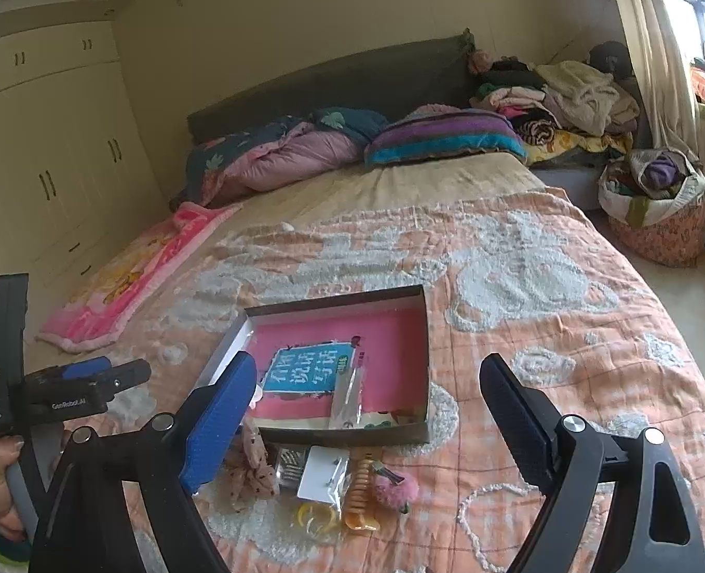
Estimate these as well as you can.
[request] Compare the depth of point x=302, y=189 and point x=354, y=488. Which is farther?
[reply] Point x=302, y=189.
[request] Is point x=379, y=201 at less than 0.55 m from the camera? Answer yes or no.
[reply] No.
[request] Based on this photo, what's the distance between point x=253, y=154 and point x=451, y=158? Give it in meters. Round it.
[reply] ~0.86 m.
[request] How far away from the viewer does point x=253, y=154 sit? Give it in meters. Round it.
[reply] ~1.31 m.
[request] Camera-to-point x=451, y=158 range? Give it in meters. Round it.
[reply] ~1.11 m.
[request] Tell me the distance between point x=354, y=488 and point x=546, y=122. Give it in meters. Round it.
[reply] ~1.64 m.
[request] Is point x=546, y=122 in excess of 2 m from the lens? Answer yes or no.
[reply] No.
[request] Camera-to-point x=592, y=140 range? Give it in meters. Round it.
[reply] ~1.13 m.
